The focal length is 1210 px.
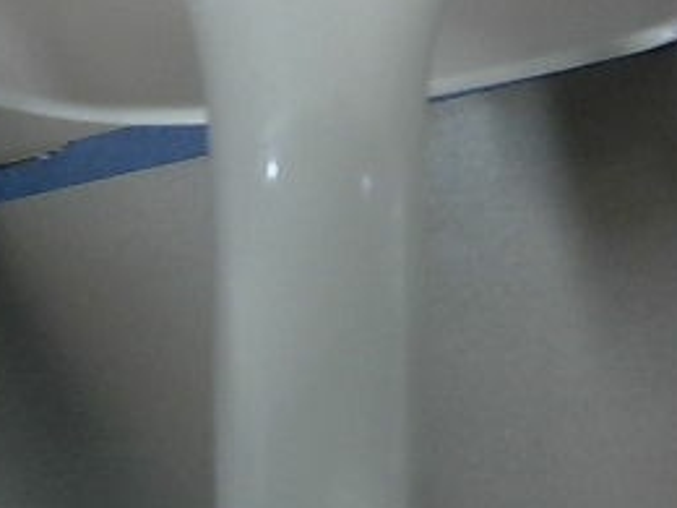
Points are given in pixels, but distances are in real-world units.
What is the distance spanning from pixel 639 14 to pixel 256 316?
93mm

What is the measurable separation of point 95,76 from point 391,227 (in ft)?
0.287

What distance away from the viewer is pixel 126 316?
0.872 ft

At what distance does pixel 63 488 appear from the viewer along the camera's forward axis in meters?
0.294

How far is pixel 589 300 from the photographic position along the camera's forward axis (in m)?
0.238

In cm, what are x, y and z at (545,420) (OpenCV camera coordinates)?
(4.1, 3.4, 25.2)

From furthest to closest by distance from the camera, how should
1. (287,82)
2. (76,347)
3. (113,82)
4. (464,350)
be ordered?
1. (76,347)
2. (464,350)
3. (113,82)
4. (287,82)

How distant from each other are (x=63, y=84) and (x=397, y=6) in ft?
0.293

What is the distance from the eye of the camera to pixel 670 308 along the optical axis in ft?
0.770

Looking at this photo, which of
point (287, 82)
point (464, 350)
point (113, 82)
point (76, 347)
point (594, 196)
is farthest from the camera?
point (76, 347)

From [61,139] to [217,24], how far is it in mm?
137

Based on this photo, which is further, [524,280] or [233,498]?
[524,280]

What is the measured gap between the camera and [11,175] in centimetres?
25.6

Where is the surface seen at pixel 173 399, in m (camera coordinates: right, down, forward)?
(-0.037, 0.033, 0.273)

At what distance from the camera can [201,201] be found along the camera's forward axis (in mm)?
248

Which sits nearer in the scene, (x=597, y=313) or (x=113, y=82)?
(x=113, y=82)

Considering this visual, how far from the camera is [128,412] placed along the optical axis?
27.8cm

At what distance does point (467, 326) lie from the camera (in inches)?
9.71

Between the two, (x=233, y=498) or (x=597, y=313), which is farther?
(x=597, y=313)

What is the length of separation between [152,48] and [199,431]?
10.7cm

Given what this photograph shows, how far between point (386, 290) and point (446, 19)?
0.275 feet

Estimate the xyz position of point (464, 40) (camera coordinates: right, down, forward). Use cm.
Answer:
(2.0, -3.4, 19.2)

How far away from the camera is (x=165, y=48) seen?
0.198 meters
